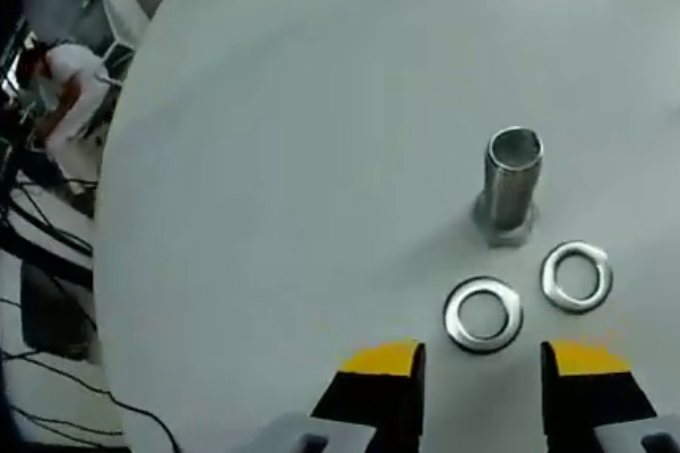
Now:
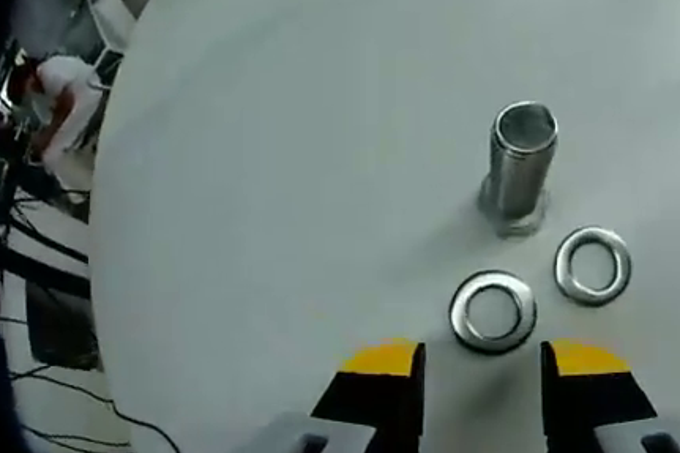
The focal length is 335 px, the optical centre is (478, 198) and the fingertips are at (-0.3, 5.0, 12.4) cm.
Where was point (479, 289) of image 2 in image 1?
[470, 294]
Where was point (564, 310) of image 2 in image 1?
[548, 316]
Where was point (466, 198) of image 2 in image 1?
[460, 209]
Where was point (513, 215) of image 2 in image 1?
[503, 227]
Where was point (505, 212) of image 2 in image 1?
[496, 224]
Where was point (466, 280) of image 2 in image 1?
[458, 285]
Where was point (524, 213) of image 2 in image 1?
[514, 226]
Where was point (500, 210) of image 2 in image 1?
[493, 222]
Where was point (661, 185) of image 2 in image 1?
[645, 205]
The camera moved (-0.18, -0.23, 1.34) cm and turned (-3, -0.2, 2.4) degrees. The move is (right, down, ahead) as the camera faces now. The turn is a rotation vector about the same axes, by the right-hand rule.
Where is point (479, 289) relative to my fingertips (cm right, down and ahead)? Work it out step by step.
Same point in image 1: (470, 294)
Lens distortion: small
Without the rotation = (470, 294) rotated by (3, 0.2, -2.4) degrees = (475, 276)
Disparity in y = 276 − 289 = -13 px
Pixels from centre = 276 − 198 = 78 px
Depth = (focal length × move down − pixels from centre × move ahead) ÷ disparity = (335 × (-0.23) − 78 × 1.34) ÷ (-13) = (-77.05 − 104.52) ÷ (-13) = -181.57 ÷ (-13) = 14.0 cm
Right of the camera = (x − centre x) × depth ÷ focal length = (479 − 478) × 14.0 ÷ 335 = 0.0 cm
Down from the camera = (y − centre y) × depth ÷ focal length = (289 − 198) × 14.0 ÷ 335 = 3.8 cm
From the fingertips = (right, down, depth) − fingertips = (0.0, 3.8, 14.0) − (-0.3, 5.0, 12.4) = (0.3, -1.2, 1.6) cm
Is that point where the fingertips would close? no
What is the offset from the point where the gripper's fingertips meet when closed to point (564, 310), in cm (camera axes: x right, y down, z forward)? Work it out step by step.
Same point in image 1: (548, 316)
Lens distortion: small
Without the rotation = (548, 316) rotated by (3, 0.2, -2.4) degrees = (552, 294)
Disparity in y = 294 − 310 = -16 px
Pixels from centre = 294 − 198 = 96 px
Depth = (focal length × move down − pixels from centre × move ahead) ÷ disparity = (335 × (-0.23) − 96 × 1.34) ÷ (-16) = (-77.05 − 128.64) ÷ (-16) = -205.69 ÷ (-16) = 12.9 cm
Right of the camera ≈ 3.5 cm
Down from the camera ≈ 4.6 cm
From the fingertips = (right, down, depth) − fingertips = (3.5, 4.6, 12.9) − (-0.3, 5.0, 12.4) = (3.8, -0.4, 0.5) cm
Is that point where the fingertips would close? maybe
